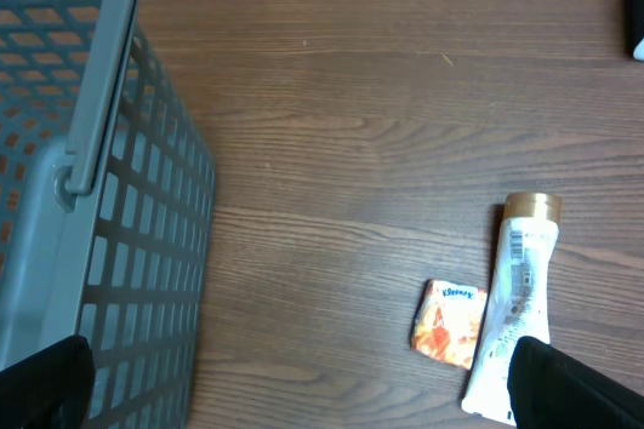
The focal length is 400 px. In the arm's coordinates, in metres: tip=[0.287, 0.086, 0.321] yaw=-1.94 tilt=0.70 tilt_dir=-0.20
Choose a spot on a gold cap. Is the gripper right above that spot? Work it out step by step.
Gold cap: pixel (534, 205)
Where the gripper would land: (336, 325)
Offset right in the image ≈ 0.183 m
Offset up in the image ≈ 0.111 m
Image right, in the arm's axes = (cos(yaw), sin(yaw)) = (cos(-1.94), sin(-1.94)) = (-0.361, -0.933)
Image up, in the arm's axes = (-sin(yaw), cos(yaw)) = (0.933, -0.361)
Move = offset right · image right + offset up · image up = 0.183 · (-0.361, -0.933) + 0.111 · (0.933, -0.361) = (0.038, -0.211) m
New position = tip + move = (0.287, 0.086) + (0.038, -0.211) = (0.325, -0.125) m
Distance to move = √(0.038² + (-0.211)²) = 0.214 m
Lined up (within 0.02 m)? 0.214 ≥ 0.02, so no
